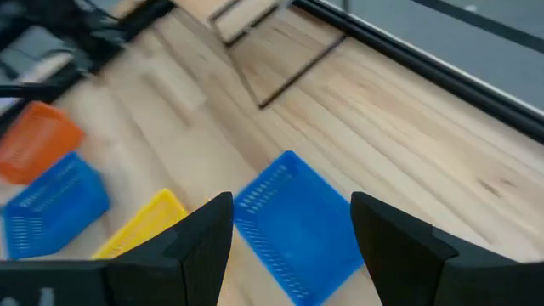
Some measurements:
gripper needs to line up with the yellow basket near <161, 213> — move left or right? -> left
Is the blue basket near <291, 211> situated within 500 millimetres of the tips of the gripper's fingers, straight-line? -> yes
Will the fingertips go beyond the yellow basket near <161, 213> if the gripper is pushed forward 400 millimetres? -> yes
